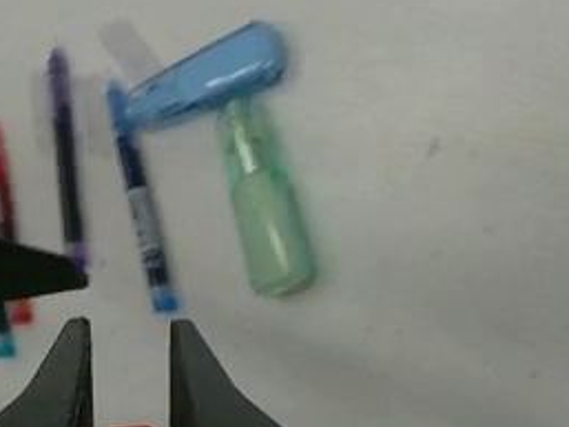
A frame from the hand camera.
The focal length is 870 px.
Prompt: Estimate the real-world distance between the green highlighter at (264, 202) and the blue highlighter at (207, 76).
Response: 6.2 centimetres

Prompt: From this vantage point, how far off is the blue highlighter at (207, 76)?
Response: 36.9 centimetres

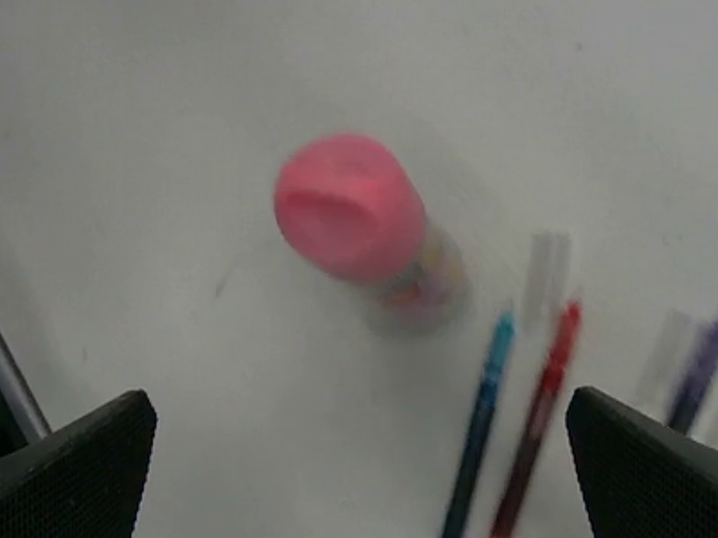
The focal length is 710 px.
Prompt: Estimate the real-world distance between the point at (148, 270) and the point at (15, 344).
Response: 8.6 centimetres

Prompt: From this vantage point, how far off is the point at (15, 344)?
Response: 37.9 centimetres

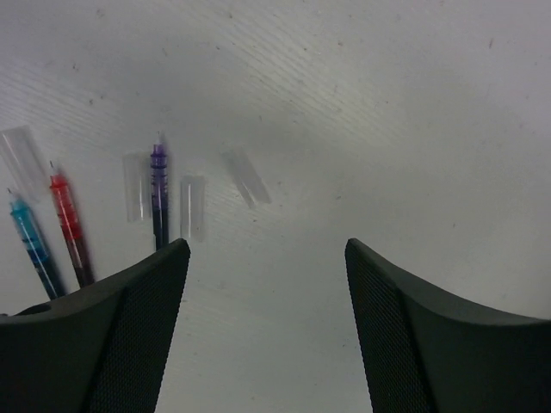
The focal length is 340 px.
Prompt: Estimate the real-world distance between the red pen at (69, 228) and the blue pen at (33, 249).
Response: 2.7 centimetres

Prompt: From this vantage point, how far off is the purple pen at (158, 185)?
Response: 20.5 centimetres

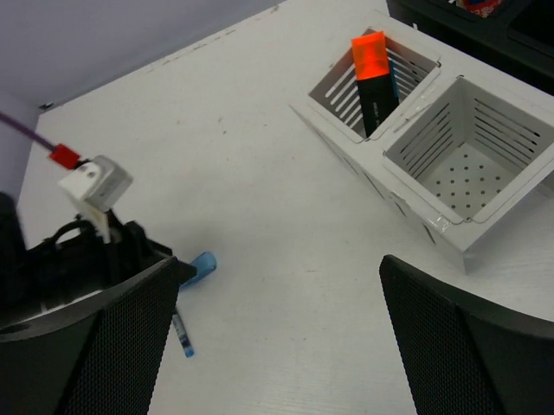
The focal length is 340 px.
Prompt: Estimate the real-world distance between the white container at (363, 173) and the orange-capped highlighter at (374, 73).
Response: 8.1 centimetres

Prompt: From this vantage point, how far off is the white container at (363, 173)?
Response: 27.2 centimetres

